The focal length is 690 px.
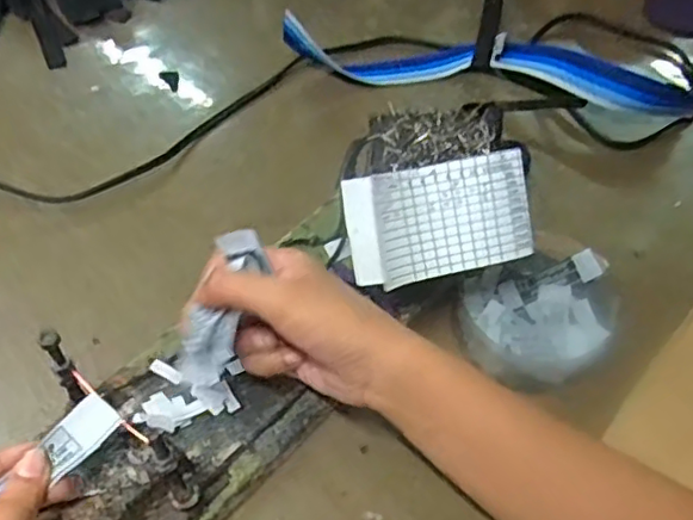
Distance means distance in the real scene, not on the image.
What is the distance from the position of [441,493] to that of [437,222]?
15.3 cm

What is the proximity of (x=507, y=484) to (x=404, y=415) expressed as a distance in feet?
0.192

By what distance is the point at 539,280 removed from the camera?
459 millimetres

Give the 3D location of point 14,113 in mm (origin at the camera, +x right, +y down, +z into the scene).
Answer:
(-277, -122, 581)

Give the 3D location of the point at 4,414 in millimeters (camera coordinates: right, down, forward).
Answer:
(-205, 92, 405)

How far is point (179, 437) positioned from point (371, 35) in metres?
0.434

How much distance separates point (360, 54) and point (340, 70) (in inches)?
1.70

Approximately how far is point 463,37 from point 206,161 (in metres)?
0.272

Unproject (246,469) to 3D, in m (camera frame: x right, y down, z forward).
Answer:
(-0.055, 0.115, 0.372)

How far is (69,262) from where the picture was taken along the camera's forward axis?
1.573 ft

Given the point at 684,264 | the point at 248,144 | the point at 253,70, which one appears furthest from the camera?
the point at 253,70

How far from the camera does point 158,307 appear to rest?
45.5 centimetres

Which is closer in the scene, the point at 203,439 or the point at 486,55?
the point at 203,439

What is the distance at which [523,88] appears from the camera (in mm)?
610

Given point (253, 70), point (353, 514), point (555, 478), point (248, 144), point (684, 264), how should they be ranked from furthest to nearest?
point (253, 70)
point (248, 144)
point (684, 264)
point (353, 514)
point (555, 478)

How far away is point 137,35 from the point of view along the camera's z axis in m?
0.654

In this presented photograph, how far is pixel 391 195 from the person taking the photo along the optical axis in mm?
374

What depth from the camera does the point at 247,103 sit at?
23.43 inches

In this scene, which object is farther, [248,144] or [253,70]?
[253,70]

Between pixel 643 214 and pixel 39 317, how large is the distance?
0.448 m

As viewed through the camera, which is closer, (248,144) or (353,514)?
(353,514)

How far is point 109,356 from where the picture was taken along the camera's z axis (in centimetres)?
43.4

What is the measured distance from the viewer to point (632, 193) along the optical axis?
1.829 ft
